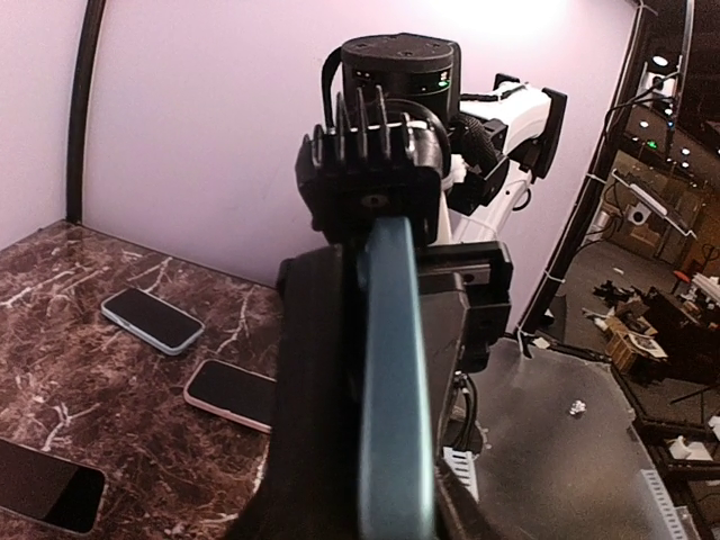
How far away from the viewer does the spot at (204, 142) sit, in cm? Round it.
Depth: 65cm.

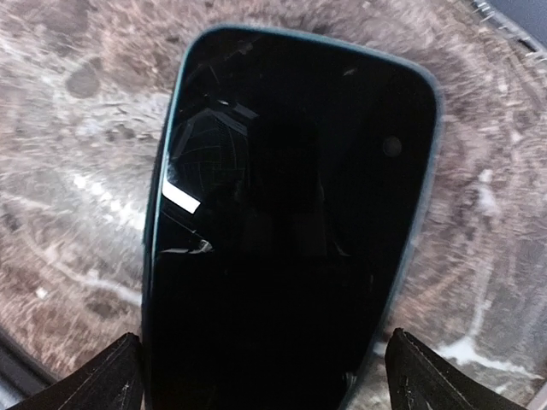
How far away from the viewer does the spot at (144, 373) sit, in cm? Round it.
Depth: 9cm.

